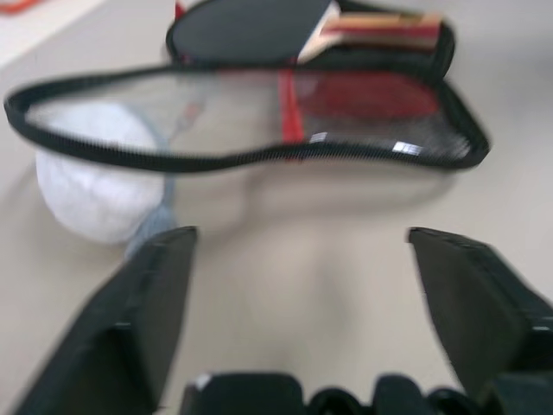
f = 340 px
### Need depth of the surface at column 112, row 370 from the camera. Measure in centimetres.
6.1 cm, roughly.

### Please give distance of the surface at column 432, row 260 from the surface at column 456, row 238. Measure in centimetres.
That's roughly 1.0 cm.

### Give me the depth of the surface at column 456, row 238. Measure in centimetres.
About 8.6 cm from the camera.

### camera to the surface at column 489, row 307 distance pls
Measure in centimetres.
6.7 cm, roughly.

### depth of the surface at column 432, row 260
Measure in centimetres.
The surface at column 432, row 260 sits about 9.3 cm away.

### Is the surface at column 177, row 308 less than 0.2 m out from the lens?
yes

